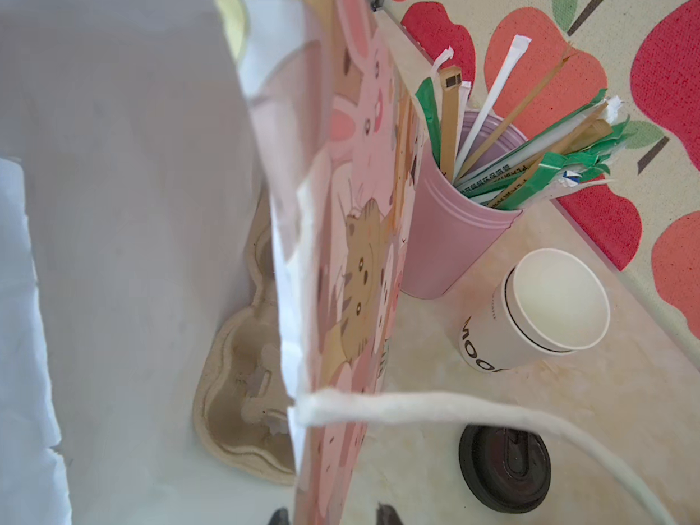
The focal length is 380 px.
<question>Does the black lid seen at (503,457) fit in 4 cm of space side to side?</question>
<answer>No.</answer>
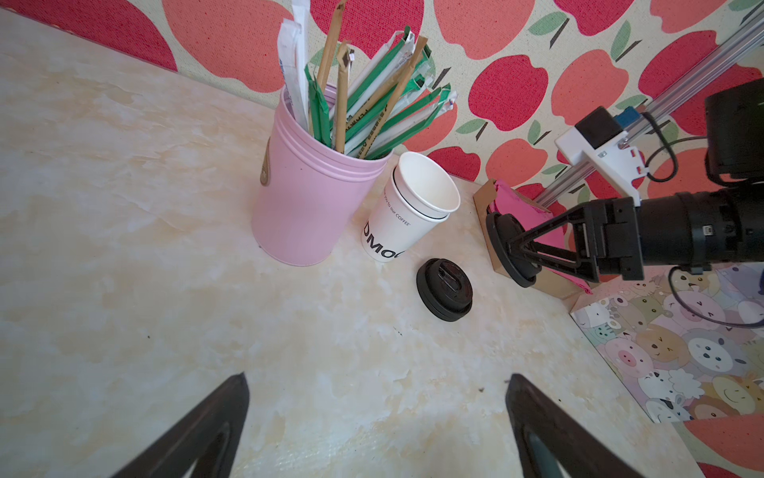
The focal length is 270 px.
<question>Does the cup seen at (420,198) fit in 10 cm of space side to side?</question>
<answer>Yes.</answer>
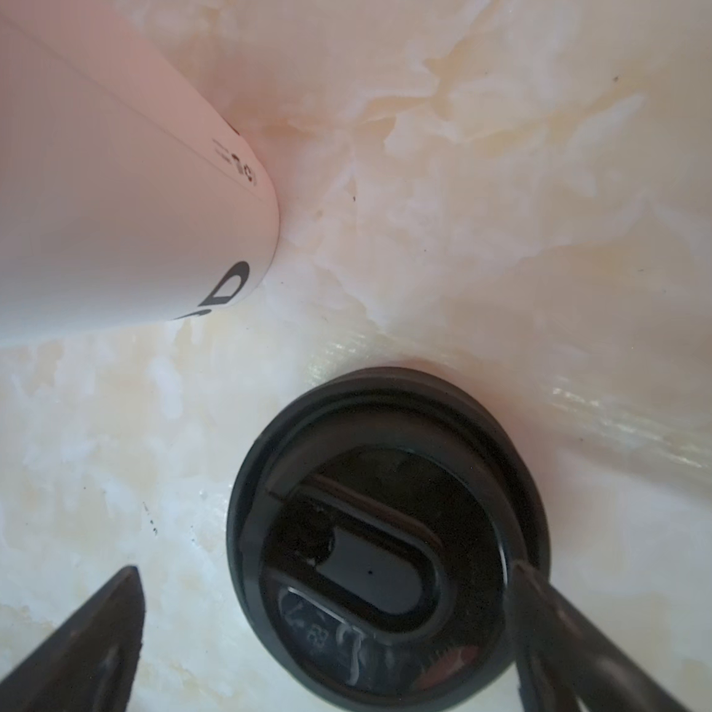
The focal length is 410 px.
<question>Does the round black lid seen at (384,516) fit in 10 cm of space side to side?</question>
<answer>Yes.</answer>
